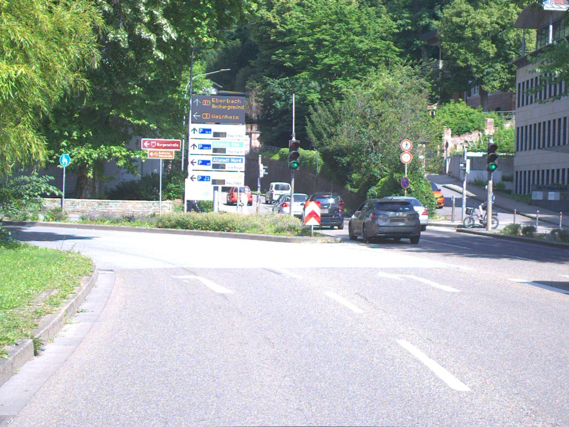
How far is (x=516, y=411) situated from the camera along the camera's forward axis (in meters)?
8.44

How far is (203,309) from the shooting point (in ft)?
51.5

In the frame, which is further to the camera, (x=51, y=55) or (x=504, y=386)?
(x=51, y=55)

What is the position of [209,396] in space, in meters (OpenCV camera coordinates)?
(-0.55, 1.34, 9.00)

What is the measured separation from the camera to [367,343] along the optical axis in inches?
476

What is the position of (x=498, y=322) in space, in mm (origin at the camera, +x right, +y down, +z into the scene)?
(2508, 1266, 14284)

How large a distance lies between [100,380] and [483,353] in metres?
3.72

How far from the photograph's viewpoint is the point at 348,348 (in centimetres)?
1182

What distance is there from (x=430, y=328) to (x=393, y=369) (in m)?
3.07

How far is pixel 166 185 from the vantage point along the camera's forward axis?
6821cm

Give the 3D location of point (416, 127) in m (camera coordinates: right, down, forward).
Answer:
(7.70, -4.97, 70.60)

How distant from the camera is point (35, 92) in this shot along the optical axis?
22.2 metres

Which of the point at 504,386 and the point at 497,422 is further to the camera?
the point at 504,386

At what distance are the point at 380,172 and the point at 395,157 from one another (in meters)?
1.66

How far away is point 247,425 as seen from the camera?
7932mm

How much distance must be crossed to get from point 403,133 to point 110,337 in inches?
2021

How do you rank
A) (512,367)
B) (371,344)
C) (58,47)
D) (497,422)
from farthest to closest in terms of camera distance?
(58,47) > (371,344) > (512,367) > (497,422)

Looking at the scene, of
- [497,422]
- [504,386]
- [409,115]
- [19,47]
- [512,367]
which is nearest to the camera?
[497,422]

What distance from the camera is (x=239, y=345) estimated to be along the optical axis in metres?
12.0

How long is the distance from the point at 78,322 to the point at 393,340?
3.71 m

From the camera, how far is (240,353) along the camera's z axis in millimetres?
11311

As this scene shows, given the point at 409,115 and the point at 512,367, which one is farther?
the point at 409,115

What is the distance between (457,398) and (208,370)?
232cm
